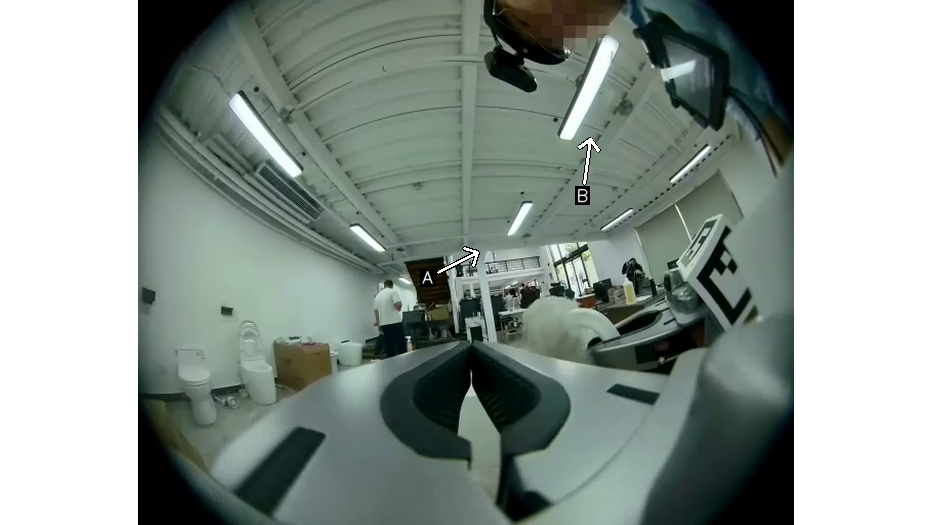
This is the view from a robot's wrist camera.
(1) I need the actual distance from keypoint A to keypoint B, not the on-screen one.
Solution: 3.76 meters
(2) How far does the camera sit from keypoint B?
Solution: 1.50 meters
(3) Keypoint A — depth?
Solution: 4.65 meters
